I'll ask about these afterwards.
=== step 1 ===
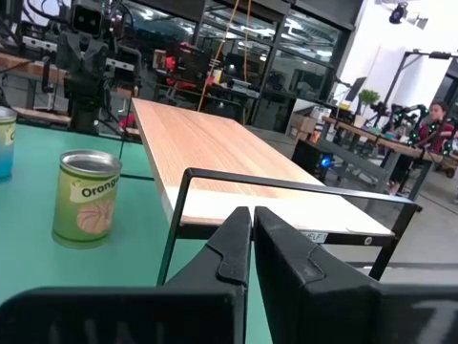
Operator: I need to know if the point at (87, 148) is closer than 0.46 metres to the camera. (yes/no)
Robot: no
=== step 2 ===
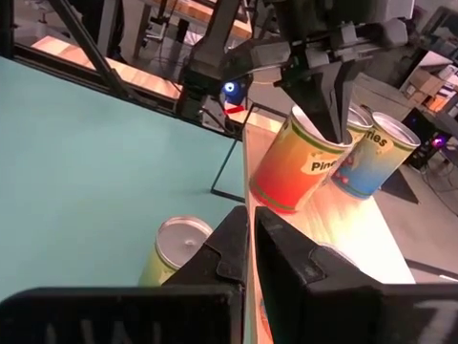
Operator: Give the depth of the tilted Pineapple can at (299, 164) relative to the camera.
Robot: 0.31 metres
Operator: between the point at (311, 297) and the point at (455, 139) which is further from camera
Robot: the point at (455, 139)
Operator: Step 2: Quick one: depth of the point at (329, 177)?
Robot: 0.43 metres
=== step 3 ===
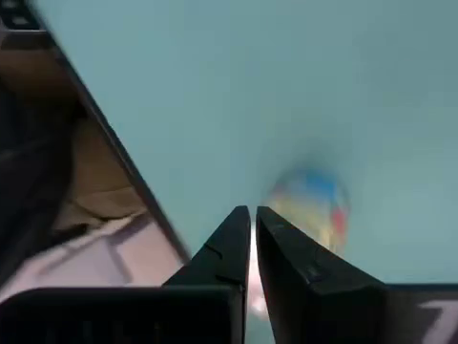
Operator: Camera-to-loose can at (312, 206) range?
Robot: 0.20 metres
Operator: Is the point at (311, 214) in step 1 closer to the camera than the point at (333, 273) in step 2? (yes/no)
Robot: no
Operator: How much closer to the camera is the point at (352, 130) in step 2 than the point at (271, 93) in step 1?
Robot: 4.77 metres
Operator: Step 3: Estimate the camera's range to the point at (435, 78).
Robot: 0.19 metres
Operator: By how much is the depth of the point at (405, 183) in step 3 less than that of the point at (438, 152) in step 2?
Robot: 3.41 metres
